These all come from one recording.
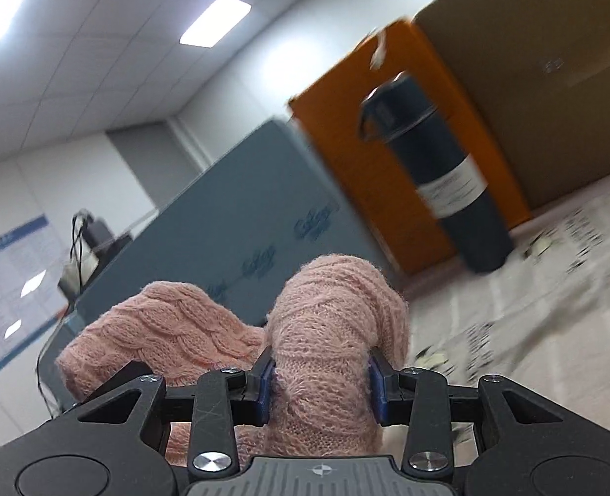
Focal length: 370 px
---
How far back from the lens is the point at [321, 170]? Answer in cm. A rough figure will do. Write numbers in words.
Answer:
Forty-five centimetres
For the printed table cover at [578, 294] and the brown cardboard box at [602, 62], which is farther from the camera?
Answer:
The brown cardboard box
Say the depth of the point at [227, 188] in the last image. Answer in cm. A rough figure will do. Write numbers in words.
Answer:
Forty-six centimetres
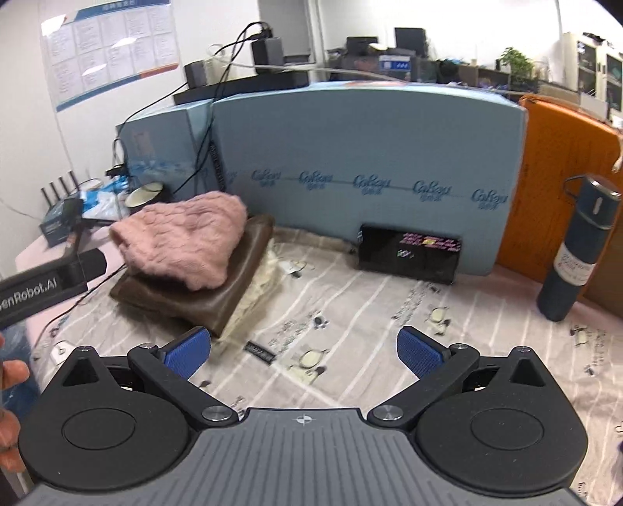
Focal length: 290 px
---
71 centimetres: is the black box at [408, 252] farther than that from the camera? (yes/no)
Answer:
No
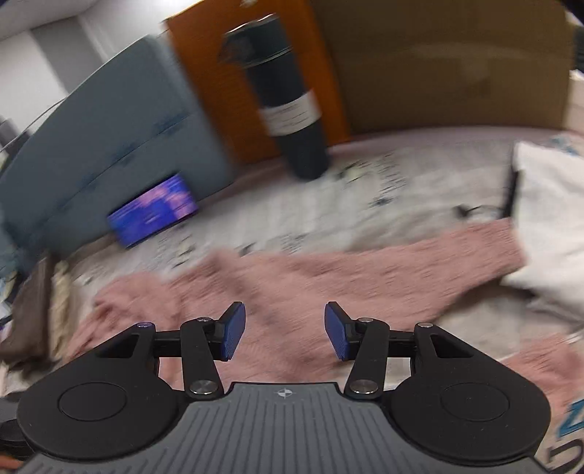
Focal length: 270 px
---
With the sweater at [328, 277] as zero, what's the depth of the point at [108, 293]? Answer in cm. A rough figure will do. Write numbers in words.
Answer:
Eight centimetres
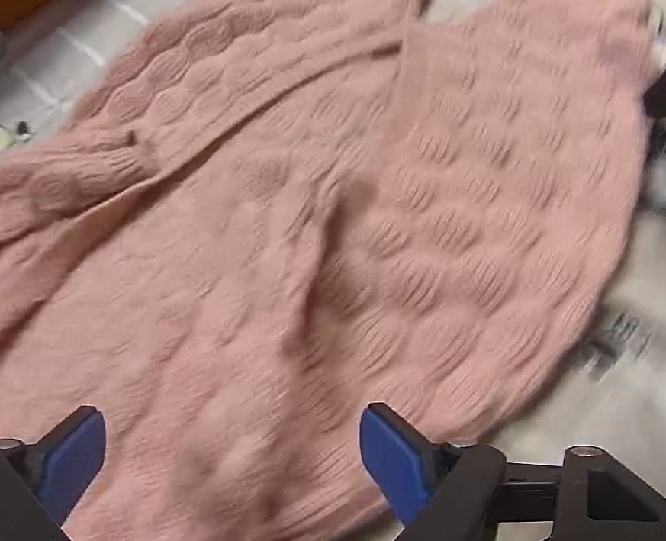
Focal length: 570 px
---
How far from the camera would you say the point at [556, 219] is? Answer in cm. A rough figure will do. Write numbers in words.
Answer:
Twenty-two centimetres
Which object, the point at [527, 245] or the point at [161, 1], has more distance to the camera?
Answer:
The point at [161, 1]
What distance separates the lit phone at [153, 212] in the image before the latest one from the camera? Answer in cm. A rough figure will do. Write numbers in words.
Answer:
Forty-one centimetres
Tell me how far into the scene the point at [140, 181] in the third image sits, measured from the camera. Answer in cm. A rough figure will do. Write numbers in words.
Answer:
Thirty-nine centimetres
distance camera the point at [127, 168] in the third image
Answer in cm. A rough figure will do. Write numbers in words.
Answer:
Thirty-seven centimetres
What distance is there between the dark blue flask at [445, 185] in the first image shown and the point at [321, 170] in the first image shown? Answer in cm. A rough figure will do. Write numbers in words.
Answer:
Seventeen centimetres
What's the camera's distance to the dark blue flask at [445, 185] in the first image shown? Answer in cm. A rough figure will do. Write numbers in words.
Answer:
Thirty-four centimetres
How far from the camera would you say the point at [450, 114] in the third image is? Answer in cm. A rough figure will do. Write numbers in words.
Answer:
Thirty-three centimetres
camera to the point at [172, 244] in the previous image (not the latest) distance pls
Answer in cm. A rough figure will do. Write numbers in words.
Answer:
Thirty-seven centimetres
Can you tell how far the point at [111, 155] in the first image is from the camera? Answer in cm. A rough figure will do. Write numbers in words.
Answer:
Three hundred twenty-eight centimetres
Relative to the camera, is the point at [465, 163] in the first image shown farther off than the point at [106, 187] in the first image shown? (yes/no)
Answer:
No
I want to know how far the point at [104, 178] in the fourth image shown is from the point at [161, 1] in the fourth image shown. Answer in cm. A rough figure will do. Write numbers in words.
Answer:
Twenty-one centimetres
